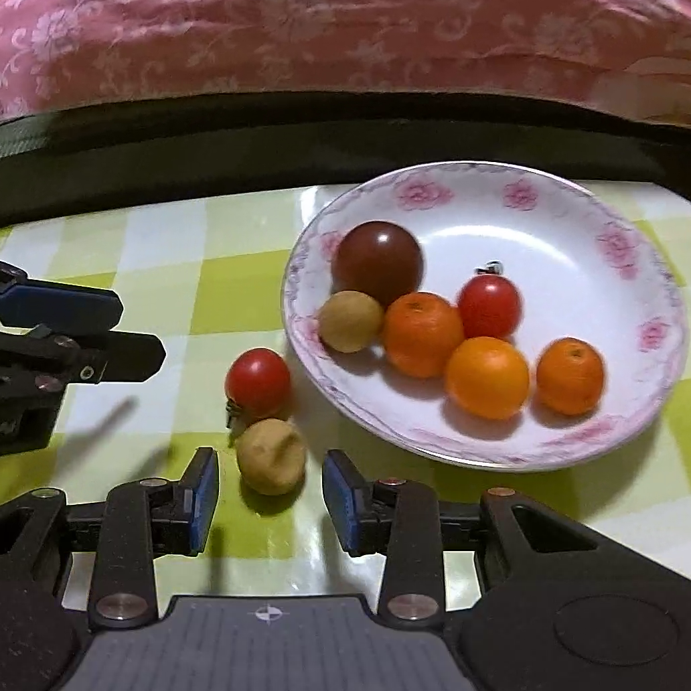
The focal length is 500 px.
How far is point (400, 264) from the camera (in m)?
0.206
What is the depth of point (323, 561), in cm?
16.9
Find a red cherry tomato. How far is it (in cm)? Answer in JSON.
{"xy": [489, 301], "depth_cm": 19.1}
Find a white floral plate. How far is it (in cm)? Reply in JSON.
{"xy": [590, 277], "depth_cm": 21.3}
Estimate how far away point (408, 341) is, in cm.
19.1
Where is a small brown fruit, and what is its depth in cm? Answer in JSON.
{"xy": [348, 323], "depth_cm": 19.9}
